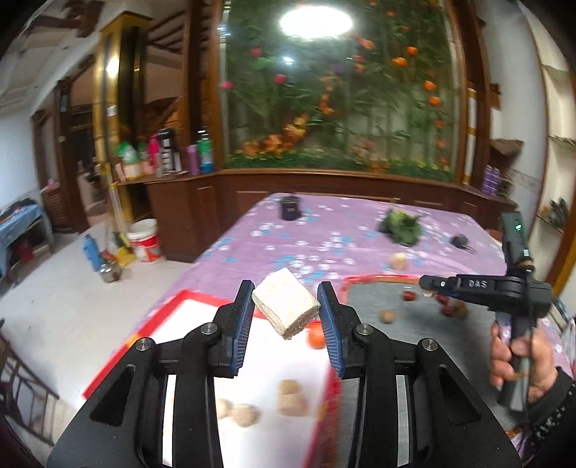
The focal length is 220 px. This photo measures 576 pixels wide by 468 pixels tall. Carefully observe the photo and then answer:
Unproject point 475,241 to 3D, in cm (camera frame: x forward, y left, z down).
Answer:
(52.3, -62.2, 2.1)

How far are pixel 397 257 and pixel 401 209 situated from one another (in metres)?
0.392

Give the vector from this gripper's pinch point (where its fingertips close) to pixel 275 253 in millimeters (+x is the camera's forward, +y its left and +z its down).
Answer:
(383, 21, 8)

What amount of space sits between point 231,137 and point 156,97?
4.228ft

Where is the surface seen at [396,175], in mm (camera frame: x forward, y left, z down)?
(1394, -794, -427)

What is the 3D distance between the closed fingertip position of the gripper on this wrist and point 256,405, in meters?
0.176

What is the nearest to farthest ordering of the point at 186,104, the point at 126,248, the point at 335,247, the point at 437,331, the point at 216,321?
the point at 216,321
the point at 437,331
the point at 335,247
the point at 186,104
the point at 126,248

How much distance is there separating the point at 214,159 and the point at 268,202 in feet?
3.108

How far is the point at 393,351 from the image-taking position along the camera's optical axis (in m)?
0.062

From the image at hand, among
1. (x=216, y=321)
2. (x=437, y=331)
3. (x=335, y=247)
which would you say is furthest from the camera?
(x=335, y=247)

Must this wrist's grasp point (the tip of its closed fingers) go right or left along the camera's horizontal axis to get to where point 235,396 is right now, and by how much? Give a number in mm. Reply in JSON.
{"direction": "left", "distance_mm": 58}

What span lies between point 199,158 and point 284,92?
0.778 m

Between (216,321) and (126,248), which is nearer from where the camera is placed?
(216,321)

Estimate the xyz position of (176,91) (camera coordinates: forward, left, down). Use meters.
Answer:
(1.784, 1.147, -1.520)

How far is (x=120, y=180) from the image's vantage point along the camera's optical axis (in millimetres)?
1577

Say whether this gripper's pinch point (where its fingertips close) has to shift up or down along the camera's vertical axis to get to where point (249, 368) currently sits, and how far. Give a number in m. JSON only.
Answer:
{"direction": "down", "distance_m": 0.137}

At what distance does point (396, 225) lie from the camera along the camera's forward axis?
52.5cm

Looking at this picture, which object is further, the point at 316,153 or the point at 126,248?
the point at 126,248

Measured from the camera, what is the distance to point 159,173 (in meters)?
1.585

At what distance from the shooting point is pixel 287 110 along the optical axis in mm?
1348

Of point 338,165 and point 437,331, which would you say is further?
point 338,165

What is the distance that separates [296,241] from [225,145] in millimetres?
1271

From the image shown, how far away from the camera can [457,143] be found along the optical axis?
1182mm

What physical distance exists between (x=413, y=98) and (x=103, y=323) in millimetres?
2710

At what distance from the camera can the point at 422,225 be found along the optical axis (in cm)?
63.2

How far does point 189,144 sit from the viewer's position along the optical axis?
147.2 centimetres

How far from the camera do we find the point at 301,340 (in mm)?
291
